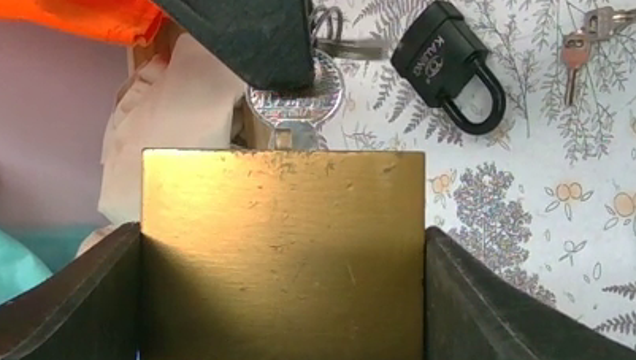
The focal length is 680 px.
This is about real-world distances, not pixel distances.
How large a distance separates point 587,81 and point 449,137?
0.344 feet

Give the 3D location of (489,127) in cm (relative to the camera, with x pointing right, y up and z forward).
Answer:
(10.7, 3.3, 43.1)

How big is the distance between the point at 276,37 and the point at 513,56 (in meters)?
0.333

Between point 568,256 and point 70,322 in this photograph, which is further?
point 568,256

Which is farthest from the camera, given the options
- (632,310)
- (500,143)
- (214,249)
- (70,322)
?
(500,143)

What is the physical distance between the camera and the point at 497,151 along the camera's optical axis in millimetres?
441

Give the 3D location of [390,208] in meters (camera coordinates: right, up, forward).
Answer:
(0.013, -0.005, 0.128)

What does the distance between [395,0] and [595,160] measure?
197mm

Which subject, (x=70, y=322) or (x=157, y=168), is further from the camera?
(x=157, y=168)

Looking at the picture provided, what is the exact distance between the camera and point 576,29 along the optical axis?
0.393 meters

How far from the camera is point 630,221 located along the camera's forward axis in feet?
1.229

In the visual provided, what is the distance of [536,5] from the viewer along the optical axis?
414 mm

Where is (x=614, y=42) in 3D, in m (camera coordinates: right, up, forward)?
(0.163, 0.076, 0.378)

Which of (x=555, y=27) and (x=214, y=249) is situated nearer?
(x=214, y=249)

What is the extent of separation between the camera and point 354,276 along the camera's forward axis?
0.421 feet

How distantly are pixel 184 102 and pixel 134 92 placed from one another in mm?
138

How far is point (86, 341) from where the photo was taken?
0.321 feet

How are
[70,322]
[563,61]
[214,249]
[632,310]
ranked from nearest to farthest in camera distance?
[70,322] < [214,249] < [632,310] < [563,61]

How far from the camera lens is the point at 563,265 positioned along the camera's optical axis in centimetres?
40.6

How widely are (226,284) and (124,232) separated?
0.93 inches

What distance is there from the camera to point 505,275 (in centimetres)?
43.8

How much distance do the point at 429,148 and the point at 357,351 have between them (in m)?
0.368

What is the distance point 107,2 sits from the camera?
0.422m
